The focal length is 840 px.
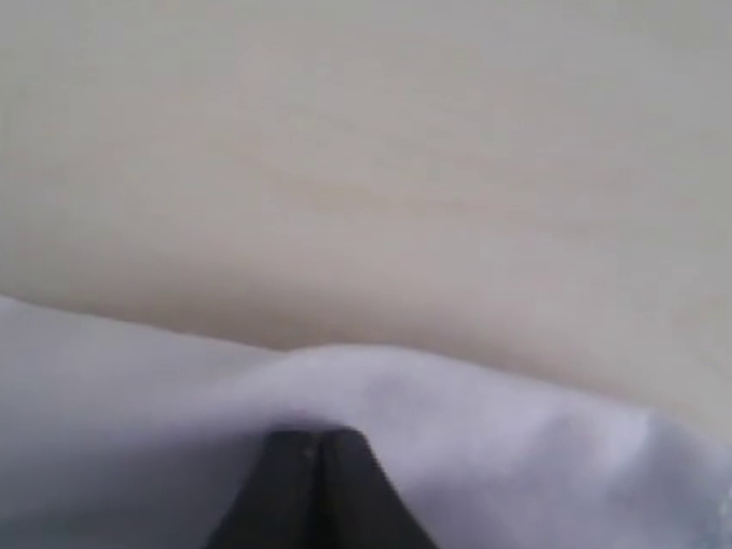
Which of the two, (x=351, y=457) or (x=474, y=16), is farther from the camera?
(x=474, y=16)

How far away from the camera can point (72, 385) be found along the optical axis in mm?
120

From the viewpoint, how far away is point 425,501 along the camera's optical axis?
12.4 centimetres

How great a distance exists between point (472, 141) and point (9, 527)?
9.3 cm

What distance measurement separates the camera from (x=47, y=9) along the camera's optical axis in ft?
0.45

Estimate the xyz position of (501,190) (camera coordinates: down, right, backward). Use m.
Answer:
(-0.014, 0.022, -0.139)

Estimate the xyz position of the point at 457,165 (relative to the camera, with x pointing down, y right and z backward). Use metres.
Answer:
(-0.018, 0.015, -0.139)

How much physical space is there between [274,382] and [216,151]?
4.2cm

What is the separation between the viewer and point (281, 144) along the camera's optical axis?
138 millimetres

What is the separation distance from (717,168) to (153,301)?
0.308ft

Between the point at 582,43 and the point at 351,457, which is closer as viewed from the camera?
the point at 351,457

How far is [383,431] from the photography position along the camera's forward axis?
0.12 meters

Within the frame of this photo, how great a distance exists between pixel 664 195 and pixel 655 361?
0.03 m

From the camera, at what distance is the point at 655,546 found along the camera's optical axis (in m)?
0.13

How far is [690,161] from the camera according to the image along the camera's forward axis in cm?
14.0

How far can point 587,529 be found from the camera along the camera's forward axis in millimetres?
128

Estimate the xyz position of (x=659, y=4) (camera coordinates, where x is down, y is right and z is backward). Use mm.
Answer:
(-44, 48, -141)

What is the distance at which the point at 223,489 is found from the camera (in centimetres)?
12.2

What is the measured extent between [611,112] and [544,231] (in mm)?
22

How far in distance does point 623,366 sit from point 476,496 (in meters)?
0.03
